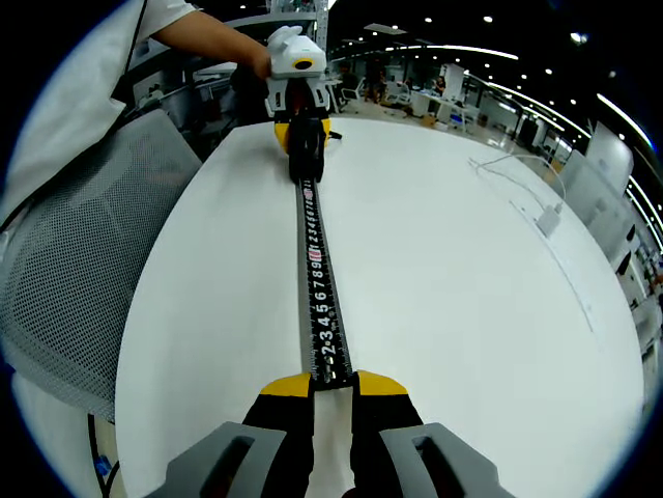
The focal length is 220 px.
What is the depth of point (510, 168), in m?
0.40
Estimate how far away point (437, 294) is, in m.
0.17
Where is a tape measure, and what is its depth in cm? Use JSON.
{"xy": [329, 355], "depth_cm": 12.3}
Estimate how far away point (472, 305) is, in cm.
16.2
